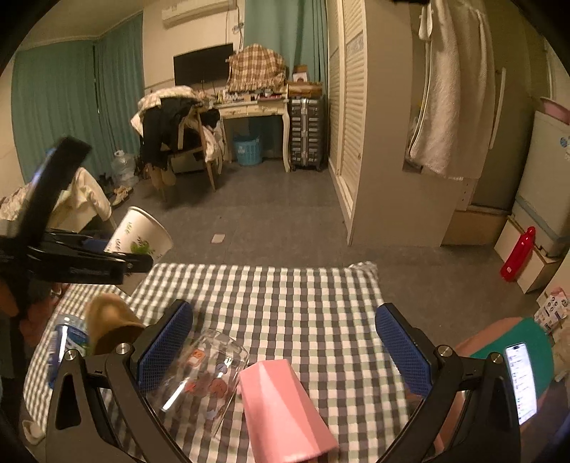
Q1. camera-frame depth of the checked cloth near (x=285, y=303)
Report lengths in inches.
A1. 10.9 in

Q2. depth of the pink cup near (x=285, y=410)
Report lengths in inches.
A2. 5.0 in

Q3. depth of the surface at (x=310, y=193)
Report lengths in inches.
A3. 65.5 in

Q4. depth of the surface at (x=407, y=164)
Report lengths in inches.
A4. 33.0 in

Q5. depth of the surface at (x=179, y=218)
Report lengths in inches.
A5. 56.8 in

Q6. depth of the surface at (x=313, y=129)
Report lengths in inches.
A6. 71.0 in

